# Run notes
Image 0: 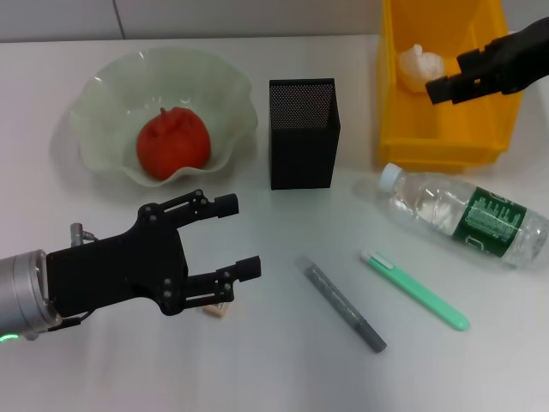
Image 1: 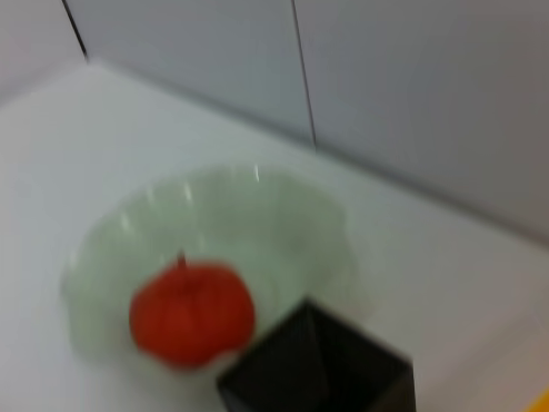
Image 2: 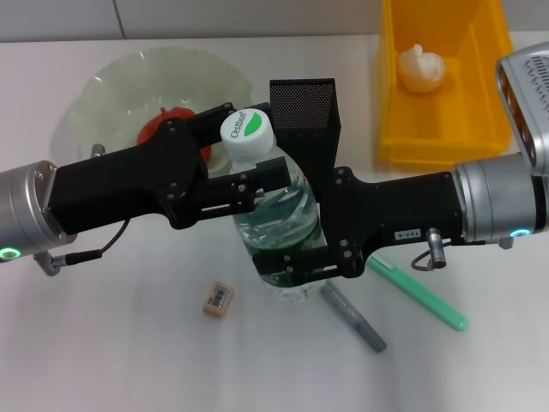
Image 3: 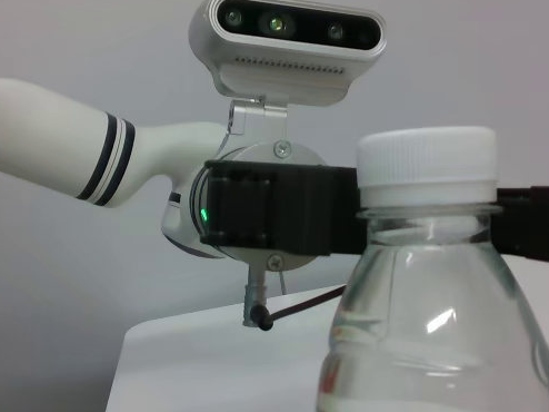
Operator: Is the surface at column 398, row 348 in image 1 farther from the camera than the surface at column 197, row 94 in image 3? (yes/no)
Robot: No
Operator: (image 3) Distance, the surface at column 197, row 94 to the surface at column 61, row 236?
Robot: About 0.223 meters
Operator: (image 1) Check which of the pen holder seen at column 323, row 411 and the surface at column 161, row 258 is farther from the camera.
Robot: The surface at column 161, row 258
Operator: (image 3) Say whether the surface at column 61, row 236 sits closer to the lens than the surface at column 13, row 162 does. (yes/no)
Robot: No
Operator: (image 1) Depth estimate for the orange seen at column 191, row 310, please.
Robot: About 0.460 meters
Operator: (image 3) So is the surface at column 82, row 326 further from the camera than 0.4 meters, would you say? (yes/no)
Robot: Yes
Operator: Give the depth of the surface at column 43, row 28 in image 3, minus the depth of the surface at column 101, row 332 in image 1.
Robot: 0.241 meters
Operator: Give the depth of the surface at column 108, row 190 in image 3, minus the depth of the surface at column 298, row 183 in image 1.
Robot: -0.110 meters
